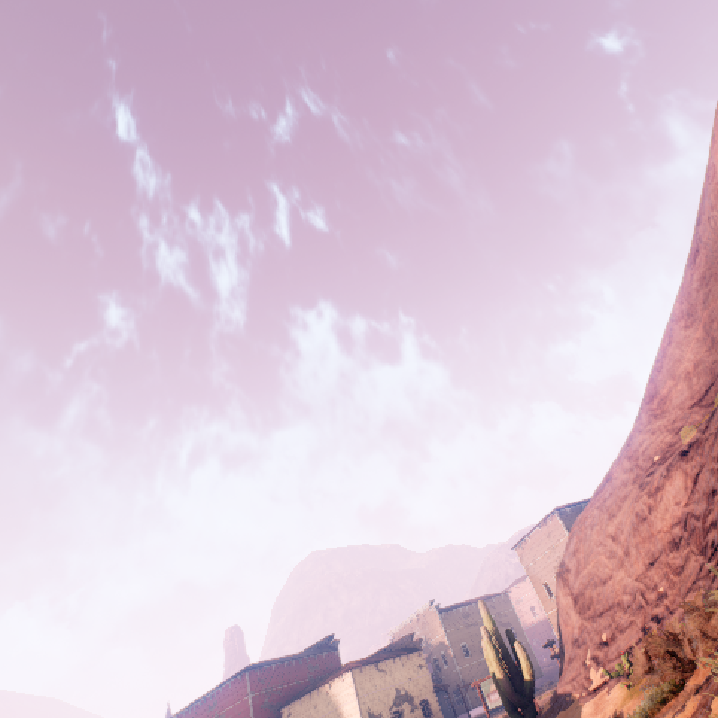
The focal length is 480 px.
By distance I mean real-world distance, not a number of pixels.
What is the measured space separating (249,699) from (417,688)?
15.9m

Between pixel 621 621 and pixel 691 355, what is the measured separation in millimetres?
8605

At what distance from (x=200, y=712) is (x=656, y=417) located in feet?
184

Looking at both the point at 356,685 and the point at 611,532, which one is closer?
the point at 611,532

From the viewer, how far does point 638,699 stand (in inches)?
366

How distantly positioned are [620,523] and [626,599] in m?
2.80

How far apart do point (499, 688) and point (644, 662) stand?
48.5ft

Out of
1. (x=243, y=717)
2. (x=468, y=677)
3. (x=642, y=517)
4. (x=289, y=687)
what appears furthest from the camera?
(x=468, y=677)

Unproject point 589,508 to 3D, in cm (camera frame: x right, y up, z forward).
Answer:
(961, -615, 1911)

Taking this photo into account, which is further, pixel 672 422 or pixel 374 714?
pixel 374 714

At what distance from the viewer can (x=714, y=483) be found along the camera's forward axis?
1018cm

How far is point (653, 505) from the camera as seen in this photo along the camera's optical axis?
13317mm

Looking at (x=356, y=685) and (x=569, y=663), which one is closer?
(x=569, y=663)

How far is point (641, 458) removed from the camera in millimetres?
15974

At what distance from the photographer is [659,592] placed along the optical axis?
39.1 feet

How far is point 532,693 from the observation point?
16260 mm

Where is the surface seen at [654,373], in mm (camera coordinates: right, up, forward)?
(11134, -507, 16887)

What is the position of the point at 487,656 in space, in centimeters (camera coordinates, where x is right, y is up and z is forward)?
(490, -1100, 1773)

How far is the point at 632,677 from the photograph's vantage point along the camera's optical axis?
4.95 meters

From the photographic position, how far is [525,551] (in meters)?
44.4

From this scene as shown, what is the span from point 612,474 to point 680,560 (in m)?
7.21

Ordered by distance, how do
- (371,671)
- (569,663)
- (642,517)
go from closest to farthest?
(642,517) < (569,663) < (371,671)

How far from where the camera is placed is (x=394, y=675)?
44.8m
